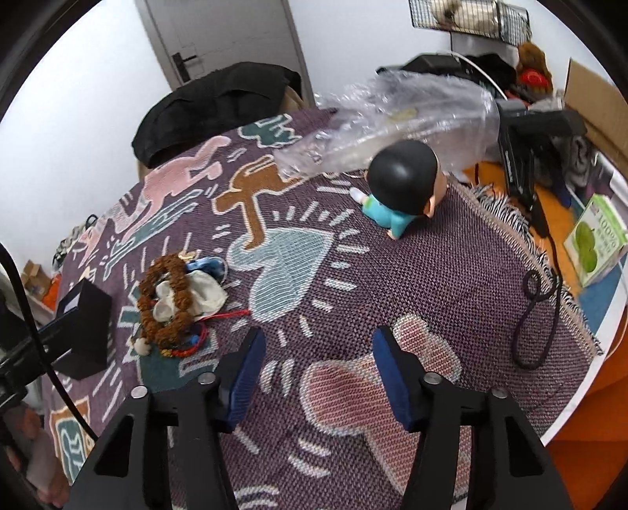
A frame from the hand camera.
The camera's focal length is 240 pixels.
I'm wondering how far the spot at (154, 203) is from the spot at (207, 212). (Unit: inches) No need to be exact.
approximately 7 inches
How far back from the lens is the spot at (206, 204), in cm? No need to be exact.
approximately 31 centimetres
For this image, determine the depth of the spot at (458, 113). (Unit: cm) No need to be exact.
approximately 17 centimetres
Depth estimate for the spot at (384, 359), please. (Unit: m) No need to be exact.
approximately 0.10 metres
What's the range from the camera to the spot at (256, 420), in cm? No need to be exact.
approximately 15 centimetres
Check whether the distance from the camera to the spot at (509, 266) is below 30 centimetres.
yes
